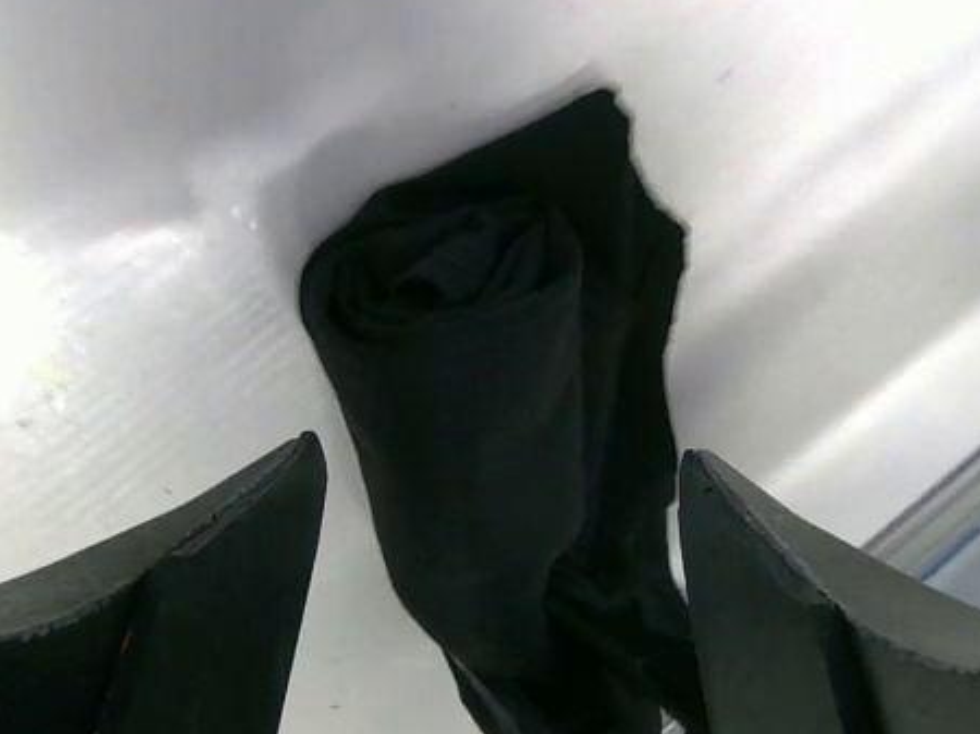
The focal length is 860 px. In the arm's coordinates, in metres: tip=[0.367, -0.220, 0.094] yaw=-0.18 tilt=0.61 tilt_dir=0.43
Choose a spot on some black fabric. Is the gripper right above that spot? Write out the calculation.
Black fabric: pixel (486, 314)
Where the gripper would land: (391, 334)
Offset right in the image ≈ 0.021 m
Offset up in the image ≈ 0.003 m
Image right, in the arm's axes = (cos(yaw), sin(yaw)) = (cos(-0.18), sin(-0.18)) = (0.984, -0.179)
Image up, in the arm's axes = (-sin(yaw), cos(yaw)) = (0.179, 0.984)
Move = offset right · image right + offset up · image up = 0.021 · (0.984, -0.179) + 0.003 · (0.179, 0.984) = (0.021, -0.001) m
Goal = tip + move = (0.367, -0.220) + (0.021, -0.001) = (0.388, -0.221) m
Length of the move = √(0.021² + (-0.001)²) = 0.021 m
Lined up (within 0.02 m)? 0.021 ≥ 0.02, so no
